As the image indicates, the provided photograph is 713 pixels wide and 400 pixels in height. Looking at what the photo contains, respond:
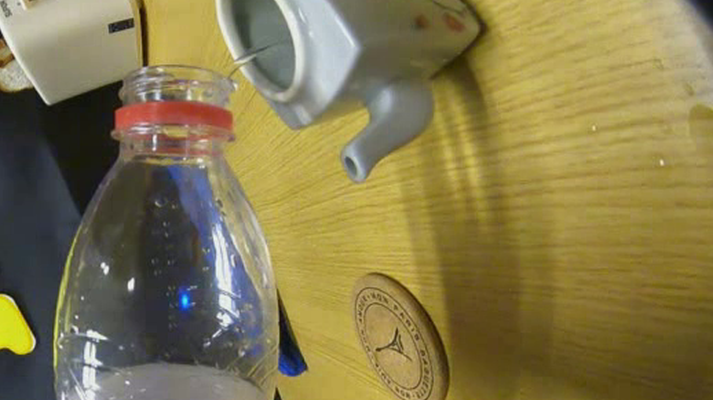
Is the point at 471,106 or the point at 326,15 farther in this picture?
the point at 471,106

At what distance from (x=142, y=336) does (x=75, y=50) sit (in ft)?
1.29

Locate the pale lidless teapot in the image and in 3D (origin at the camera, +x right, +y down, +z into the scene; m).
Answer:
(333, 32), at (-0.001, -0.039, 0.087)

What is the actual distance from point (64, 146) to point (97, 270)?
497 millimetres

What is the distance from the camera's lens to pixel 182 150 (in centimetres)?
9.3

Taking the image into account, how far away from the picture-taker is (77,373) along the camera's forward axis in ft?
0.23

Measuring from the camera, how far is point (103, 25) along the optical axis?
333 mm

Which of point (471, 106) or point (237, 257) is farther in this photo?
point (471, 106)

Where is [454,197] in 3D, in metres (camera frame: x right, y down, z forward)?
(0.040, -0.003, 0.178)

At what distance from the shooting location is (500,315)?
0.572 ft

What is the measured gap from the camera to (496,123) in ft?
0.47

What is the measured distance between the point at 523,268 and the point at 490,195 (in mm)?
31

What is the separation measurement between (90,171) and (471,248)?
0.47 m

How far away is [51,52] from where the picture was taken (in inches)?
12.61

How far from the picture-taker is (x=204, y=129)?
0.10 m

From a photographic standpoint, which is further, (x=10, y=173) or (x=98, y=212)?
(x=10, y=173)

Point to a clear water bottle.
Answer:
(168, 272)

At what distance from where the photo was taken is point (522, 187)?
14.6 cm

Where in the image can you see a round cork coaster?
(399, 341)

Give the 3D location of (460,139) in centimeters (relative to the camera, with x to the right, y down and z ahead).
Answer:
(4.0, -2.6, 16.1)
